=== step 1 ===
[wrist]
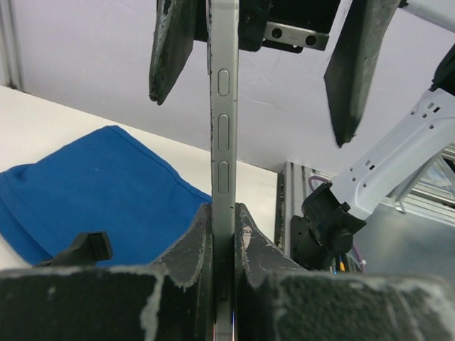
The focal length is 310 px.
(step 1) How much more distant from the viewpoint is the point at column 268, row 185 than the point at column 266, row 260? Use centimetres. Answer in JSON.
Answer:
{"value_cm": 61.3}
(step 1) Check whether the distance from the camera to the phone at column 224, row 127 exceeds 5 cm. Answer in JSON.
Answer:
{"value": true}
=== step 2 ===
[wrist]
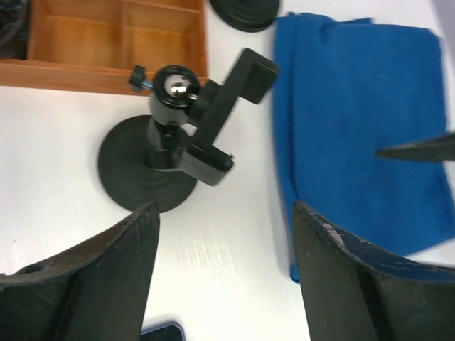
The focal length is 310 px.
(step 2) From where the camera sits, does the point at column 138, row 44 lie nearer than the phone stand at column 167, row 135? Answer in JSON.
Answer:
{"value": false}
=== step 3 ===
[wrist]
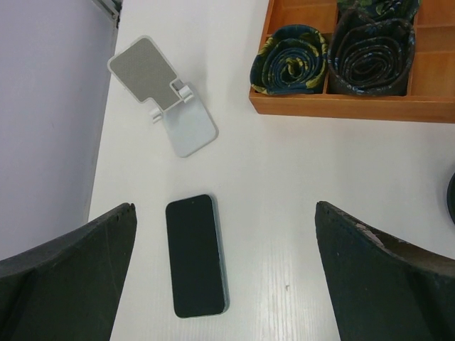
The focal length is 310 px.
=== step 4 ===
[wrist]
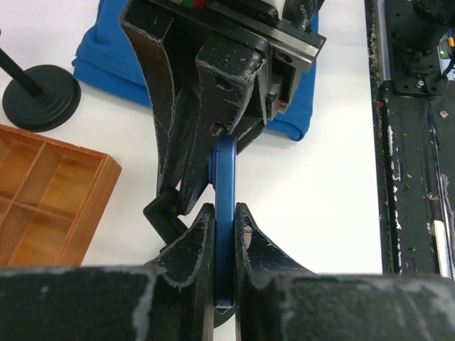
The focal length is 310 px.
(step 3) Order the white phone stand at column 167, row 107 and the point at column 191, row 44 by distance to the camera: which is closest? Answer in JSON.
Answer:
{"value": "white phone stand at column 167, row 107"}
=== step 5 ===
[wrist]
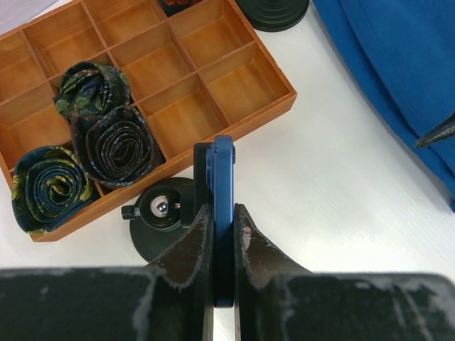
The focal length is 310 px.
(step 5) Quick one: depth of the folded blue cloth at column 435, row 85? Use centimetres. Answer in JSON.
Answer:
{"value_cm": 39.5}
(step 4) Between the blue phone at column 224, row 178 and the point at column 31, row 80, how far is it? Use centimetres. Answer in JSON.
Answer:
{"value_cm": 43.9}
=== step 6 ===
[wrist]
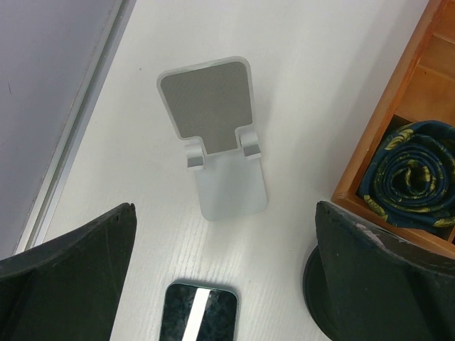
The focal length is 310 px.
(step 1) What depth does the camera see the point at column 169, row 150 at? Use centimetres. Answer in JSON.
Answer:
{"value_cm": 70.5}
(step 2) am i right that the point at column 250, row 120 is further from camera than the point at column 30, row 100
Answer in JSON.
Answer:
{"value": true}
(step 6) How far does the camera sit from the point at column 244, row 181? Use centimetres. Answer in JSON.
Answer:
{"value_cm": 30.8}
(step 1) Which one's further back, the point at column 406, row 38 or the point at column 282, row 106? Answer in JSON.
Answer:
{"value": "point at column 282, row 106"}
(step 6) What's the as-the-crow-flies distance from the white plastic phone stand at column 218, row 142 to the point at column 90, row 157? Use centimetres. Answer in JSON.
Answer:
{"value_cm": 15.6}
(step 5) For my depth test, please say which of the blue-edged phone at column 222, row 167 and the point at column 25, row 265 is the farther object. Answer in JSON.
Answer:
{"value": "point at column 25, row 265"}
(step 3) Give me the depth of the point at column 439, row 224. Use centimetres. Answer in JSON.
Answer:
{"value_cm": 30.9}
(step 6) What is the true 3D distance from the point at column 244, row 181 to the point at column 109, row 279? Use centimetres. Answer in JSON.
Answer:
{"value_cm": 20.6}
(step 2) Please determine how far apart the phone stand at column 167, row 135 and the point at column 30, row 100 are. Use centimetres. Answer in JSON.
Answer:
{"value_cm": 21.3}
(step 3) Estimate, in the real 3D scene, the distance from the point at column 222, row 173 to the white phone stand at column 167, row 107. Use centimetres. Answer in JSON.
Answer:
{"value_cm": 11.9}
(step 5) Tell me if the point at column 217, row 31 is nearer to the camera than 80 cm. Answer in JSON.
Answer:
{"value": true}
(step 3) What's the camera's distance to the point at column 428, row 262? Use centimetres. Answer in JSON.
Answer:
{"value_cm": 7.7}
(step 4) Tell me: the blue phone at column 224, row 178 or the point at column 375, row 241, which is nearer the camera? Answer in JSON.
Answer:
{"value": "blue phone at column 224, row 178"}
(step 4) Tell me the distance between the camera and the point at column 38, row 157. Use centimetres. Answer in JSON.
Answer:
{"value_cm": 38.6}
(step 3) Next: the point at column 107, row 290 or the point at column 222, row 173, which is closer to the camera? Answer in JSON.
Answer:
{"value": "point at column 107, row 290"}
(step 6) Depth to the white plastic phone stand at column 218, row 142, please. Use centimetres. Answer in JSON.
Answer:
{"value_cm": 26.5}
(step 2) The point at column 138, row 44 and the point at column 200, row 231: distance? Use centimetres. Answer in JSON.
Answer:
{"value_cm": 23.5}
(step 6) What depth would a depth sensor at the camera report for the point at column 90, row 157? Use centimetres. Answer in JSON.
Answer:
{"value_cm": 33.1}
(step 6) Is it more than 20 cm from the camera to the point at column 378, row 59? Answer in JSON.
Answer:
{"value": true}
